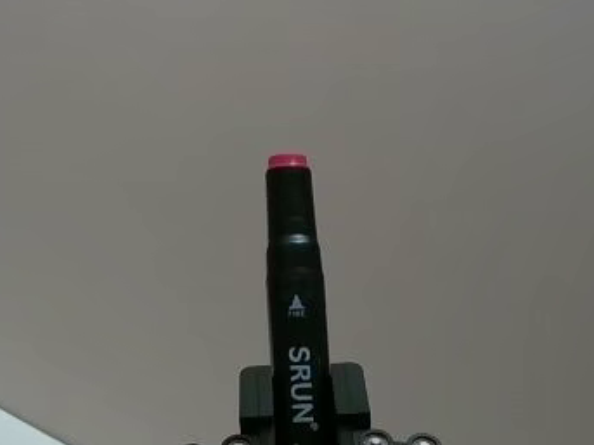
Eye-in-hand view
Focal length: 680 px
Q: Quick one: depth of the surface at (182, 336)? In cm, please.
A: 54.8 cm
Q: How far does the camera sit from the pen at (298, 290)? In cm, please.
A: 15.4 cm
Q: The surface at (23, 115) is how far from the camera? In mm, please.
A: 521 mm
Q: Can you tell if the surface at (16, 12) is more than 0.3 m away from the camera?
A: yes
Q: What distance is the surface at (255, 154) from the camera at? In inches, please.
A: 19.0 in
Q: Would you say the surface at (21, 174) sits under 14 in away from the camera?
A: no
